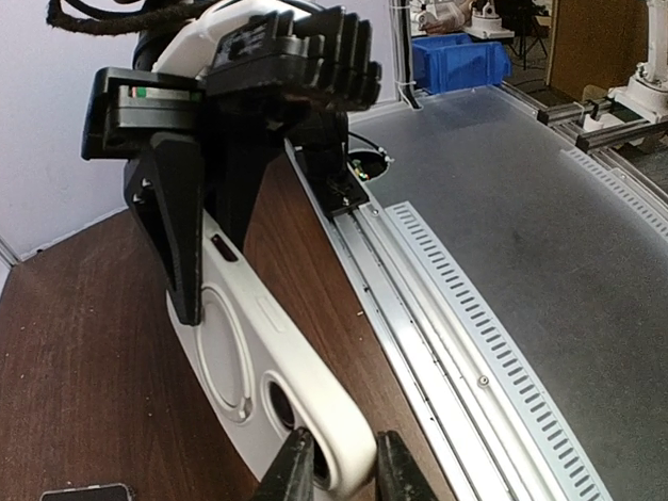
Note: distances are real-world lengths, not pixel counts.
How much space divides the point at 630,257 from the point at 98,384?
0.731 metres

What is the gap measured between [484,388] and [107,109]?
0.361 m

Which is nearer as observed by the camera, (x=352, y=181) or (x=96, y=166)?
(x=352, y=181)

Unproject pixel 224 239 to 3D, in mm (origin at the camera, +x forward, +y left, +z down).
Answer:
(140, 44, -5)

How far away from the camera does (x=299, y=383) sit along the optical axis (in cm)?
9.2

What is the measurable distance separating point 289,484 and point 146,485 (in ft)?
1.153

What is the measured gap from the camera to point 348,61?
8.1 cm

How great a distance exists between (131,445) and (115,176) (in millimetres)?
549

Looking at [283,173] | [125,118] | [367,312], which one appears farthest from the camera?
[283,173]

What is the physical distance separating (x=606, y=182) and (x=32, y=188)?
1119mm

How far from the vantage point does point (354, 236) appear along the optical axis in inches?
18.94

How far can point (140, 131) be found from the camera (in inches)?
4.58

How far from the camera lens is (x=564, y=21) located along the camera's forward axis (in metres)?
1.979

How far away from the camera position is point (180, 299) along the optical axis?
0.461ft

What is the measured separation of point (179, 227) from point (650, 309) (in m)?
0.493

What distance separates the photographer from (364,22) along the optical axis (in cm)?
8.2

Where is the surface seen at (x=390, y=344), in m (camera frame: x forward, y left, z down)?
(0.365, -0.059, 0.099)

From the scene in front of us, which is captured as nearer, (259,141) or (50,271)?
(259,141)

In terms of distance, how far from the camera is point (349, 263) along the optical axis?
45.0 centimetres

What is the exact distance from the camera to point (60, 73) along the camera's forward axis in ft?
1.555

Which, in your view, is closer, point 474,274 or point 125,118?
point 125,118

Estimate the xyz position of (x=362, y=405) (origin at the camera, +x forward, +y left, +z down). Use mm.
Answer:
(324, -28, 150)

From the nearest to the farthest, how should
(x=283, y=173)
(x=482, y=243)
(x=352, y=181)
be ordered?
(x=482, y=243) < (x=352, y=181) < (x=283, y=173)
